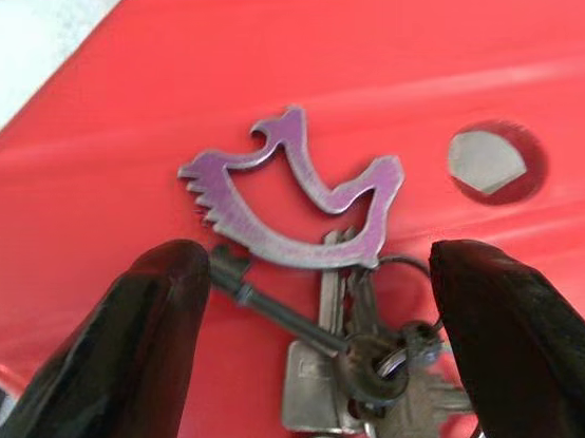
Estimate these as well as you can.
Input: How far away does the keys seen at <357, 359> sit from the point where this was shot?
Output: The camera is 4.0 in from the keys seen at <357, 359>.
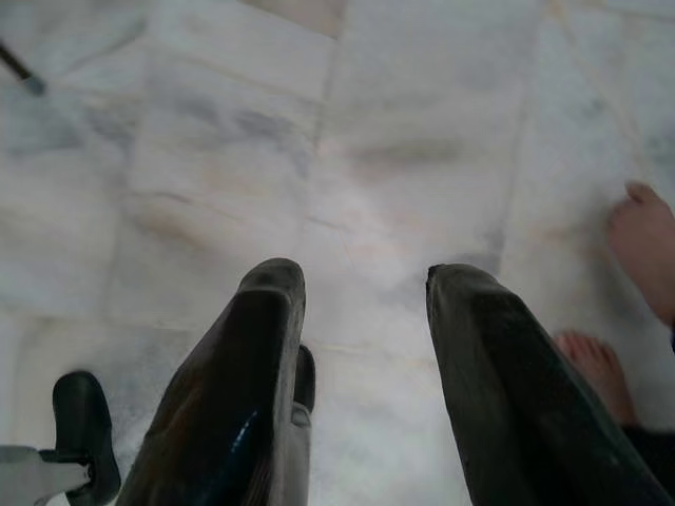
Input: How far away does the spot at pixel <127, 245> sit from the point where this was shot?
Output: The camera is 25.6 in from the spot at pixel <127, 245>.
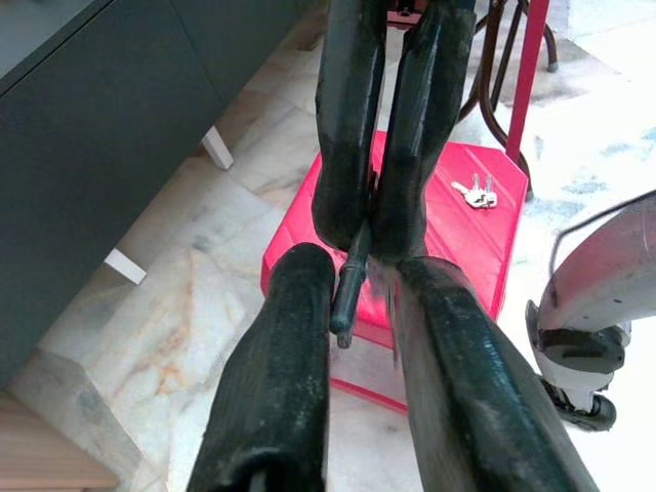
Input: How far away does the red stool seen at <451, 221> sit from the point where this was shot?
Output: The camera is 18.0 in from the red stool seen at <451, 221>.
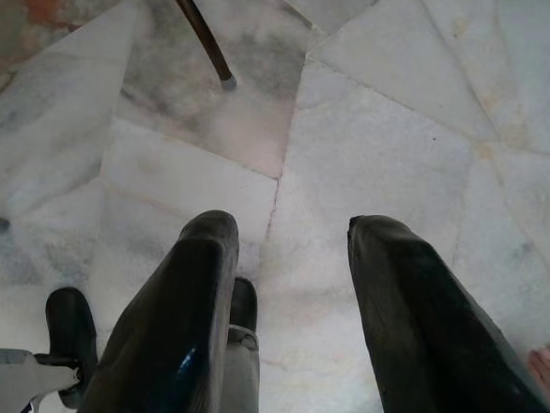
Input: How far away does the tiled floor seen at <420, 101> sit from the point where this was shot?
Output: The camera is 26.4 in from the tiled floor seen at <420, 101>.
